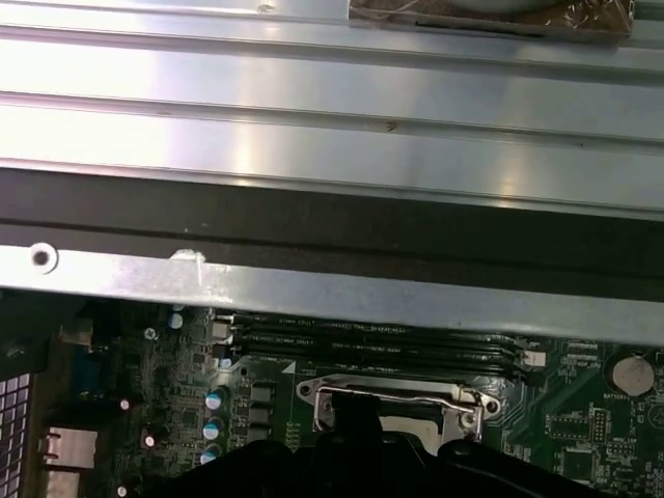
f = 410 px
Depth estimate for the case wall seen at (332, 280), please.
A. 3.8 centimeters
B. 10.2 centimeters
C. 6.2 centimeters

C. 6.2 centimeters

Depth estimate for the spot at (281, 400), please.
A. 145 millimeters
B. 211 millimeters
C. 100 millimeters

B. 211 millimeters

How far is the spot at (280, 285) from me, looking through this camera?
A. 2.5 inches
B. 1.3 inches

A. 2.5 inches

